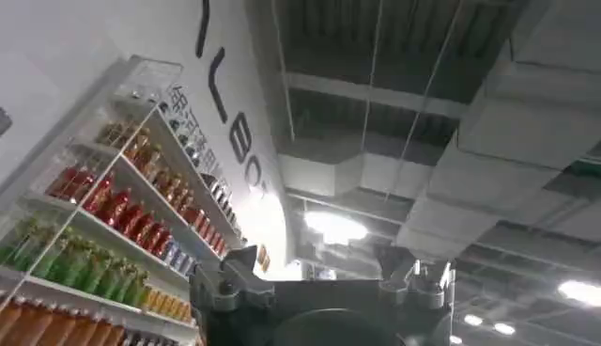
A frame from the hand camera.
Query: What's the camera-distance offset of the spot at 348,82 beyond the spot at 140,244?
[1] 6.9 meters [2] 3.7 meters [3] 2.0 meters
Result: [3] 2.0 meters
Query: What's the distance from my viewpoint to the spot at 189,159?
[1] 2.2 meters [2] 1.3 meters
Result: [1] 2.2 meters
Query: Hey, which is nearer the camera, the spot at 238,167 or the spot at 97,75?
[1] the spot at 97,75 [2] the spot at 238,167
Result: [1] the spot at 97,75
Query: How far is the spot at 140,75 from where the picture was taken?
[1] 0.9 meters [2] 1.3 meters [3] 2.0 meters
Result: [3] 2.0 meters
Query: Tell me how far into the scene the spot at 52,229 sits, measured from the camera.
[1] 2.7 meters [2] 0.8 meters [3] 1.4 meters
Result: [3] 1.4 meters
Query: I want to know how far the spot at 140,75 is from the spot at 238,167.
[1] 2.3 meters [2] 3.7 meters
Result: [1] 2.3 meters
